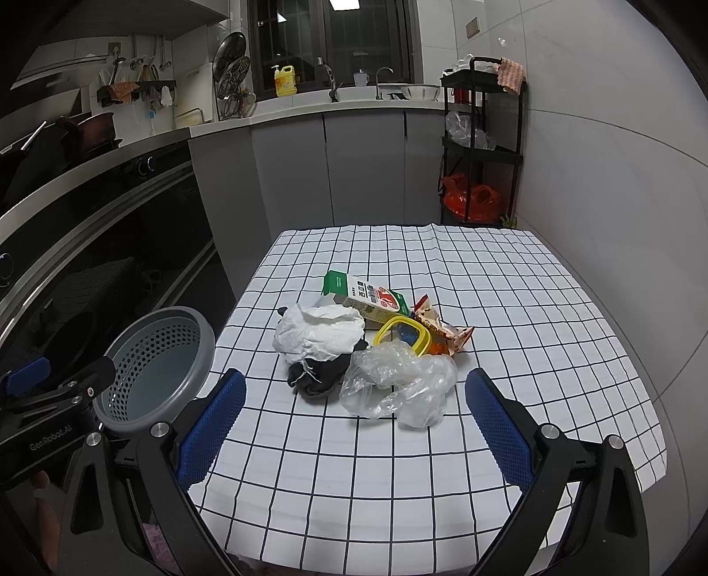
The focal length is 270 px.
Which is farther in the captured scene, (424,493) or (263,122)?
(263,122)

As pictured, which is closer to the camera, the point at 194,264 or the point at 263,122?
the point at 194,264

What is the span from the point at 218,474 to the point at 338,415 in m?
0.158

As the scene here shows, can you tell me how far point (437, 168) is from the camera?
1096mm

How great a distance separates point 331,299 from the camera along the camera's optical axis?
345 mm

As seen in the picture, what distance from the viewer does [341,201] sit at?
1.241 metres

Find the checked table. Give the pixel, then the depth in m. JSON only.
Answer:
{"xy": [443, 465], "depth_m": 0.232}

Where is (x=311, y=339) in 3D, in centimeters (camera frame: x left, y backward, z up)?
(4.6, -28.2, -3.9)

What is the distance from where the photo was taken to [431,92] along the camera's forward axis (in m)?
0.983

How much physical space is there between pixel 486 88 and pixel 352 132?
607 mm

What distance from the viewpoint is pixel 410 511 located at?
19.7 centimetres

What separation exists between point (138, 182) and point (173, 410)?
554mm

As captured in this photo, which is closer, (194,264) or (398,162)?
(194,264)

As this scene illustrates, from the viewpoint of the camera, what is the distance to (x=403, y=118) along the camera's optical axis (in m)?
0.968

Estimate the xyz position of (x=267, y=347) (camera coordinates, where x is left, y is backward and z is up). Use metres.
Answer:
(0.129, -0.380, -0.066)

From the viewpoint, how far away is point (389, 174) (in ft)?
3.736

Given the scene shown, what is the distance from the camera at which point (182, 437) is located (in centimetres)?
6.3

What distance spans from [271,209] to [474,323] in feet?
3.922
